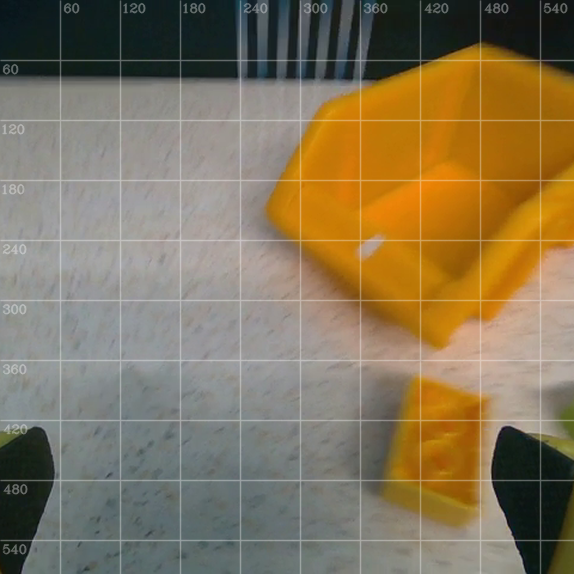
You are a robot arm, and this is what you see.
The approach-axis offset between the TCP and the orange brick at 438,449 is 6.0cm.
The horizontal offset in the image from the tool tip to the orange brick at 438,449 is 6.2cm to the right.
